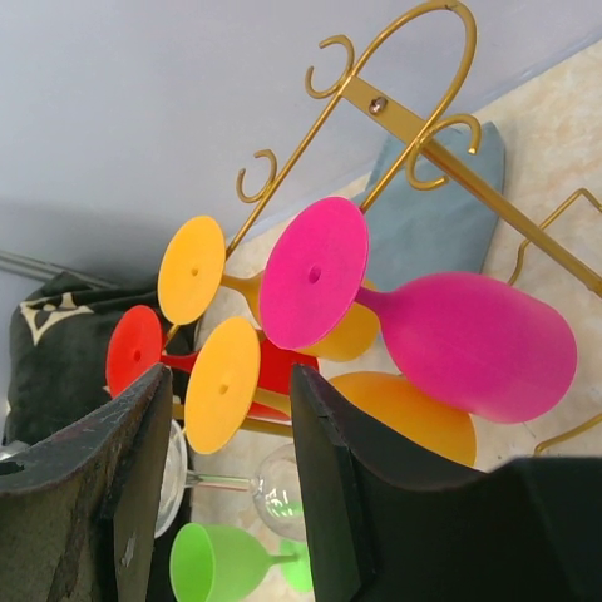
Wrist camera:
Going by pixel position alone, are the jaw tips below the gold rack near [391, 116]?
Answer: yes
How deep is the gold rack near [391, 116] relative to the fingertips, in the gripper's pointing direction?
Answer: 137 mm
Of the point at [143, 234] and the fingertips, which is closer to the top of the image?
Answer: the point at [143, 234]
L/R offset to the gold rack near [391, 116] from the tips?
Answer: right by 74 mm
